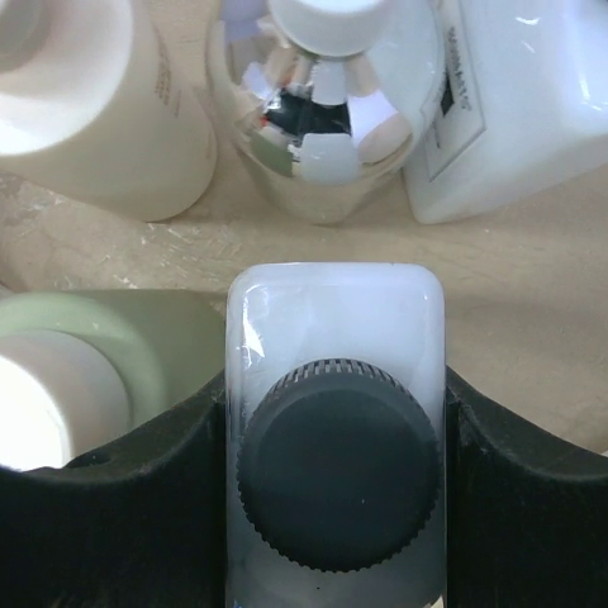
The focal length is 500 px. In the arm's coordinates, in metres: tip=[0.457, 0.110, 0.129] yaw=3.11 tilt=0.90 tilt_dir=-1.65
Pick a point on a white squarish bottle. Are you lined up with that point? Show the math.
White squarish bottle: at (335, 380)
Spot straight below the gripper: (337, 363)
Gap right in the image ≈ -0.003 m
Gap up in the image ≈ 0.004 m
Image right, in the arm's axes = (cos(yaw), sin(yaw)) = (cos(3.11), sin(3.11)) = (-1.000, 0.032)
Image up, in the arm's axes = (-sin(yaw), cos(yaw)) = (-0.032, -1.000)
Move = gap right × image right + gap up × image up = -0.003 × (-1.000, 0.032) + 0.004 × (-0.032, -1.000) = (0.003, -0.004) m
Target = tip + move = (0.457, 0.110) + (0.003, -0.004) = (0.460, 0.106) m
Distance to move = √(0.003² + (-0.004)²) = 0.005 m
Lined up (within 0.02 m)? 0.005 < 0.02, so yes
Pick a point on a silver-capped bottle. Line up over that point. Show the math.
Silver-capped bottle: at (327, 108)
Spot straight below the gripper: (337, 363)
Gap right in the image ≈ -0.003 m
Gap up in the image ≈ 0.069 m
Image right, in the arm's axes = (cos(yaw), sin(yaw)) = (cos(3.11), sin(3.11)) = (-1.000, 0.032)
Image up, in the arm's axes = (-sin(yaw), cos(yaw)) = (-0.032, -1.000)
Move = gap right × image right + gap up × image up = -0.003 × (-1.000, 0.032) + 0.069 × (-0.032, -1.000) = (0.001, -0.069) m
Target = tip + move = (0.457, 0.110) + (0.001, -0.069) = (0.458, 0.041) m
Distance to move = √(0.001² + (-0.069)²) = 0.069 m
Lined up before the move (within 0.02 m)? 0.069 ≥ 0.02, so no
